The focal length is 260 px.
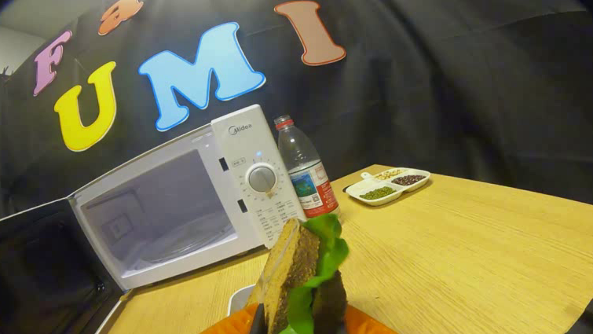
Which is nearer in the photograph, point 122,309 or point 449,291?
point 449,291

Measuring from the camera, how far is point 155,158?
0.356 metres

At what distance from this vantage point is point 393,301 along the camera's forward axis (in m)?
0.190

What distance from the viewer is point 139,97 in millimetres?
653

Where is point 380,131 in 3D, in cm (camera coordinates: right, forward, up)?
(25.1, 74.4, 12.8)

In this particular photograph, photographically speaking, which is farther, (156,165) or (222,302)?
(156,165)

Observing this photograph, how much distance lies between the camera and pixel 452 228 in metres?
0.274

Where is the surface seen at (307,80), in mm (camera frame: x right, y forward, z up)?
(31, 704, 287)

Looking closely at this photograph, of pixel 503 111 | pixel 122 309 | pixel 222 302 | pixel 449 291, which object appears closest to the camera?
pixel 449 291

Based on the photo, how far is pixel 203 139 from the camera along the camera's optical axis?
0.370 m

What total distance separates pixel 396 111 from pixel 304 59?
32.5cm

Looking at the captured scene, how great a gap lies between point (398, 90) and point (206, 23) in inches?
25.45

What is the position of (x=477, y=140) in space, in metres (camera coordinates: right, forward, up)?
(0.500, 0.587, 0.107)

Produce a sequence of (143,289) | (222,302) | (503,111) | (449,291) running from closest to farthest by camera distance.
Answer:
(449,291), (222,302), (143,289), (503,111)

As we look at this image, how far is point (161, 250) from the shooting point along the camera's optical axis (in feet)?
1.467

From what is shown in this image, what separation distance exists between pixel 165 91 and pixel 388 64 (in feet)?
2.204

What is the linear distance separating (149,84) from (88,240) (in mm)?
552

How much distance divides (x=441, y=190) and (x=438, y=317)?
0.301 m

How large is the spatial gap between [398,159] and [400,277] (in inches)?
23.42

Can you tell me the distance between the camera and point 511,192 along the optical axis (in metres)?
0.295

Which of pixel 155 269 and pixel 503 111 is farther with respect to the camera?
pixel 503 111

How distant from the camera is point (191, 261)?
15.01 inches

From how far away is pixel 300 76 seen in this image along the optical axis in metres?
0.699
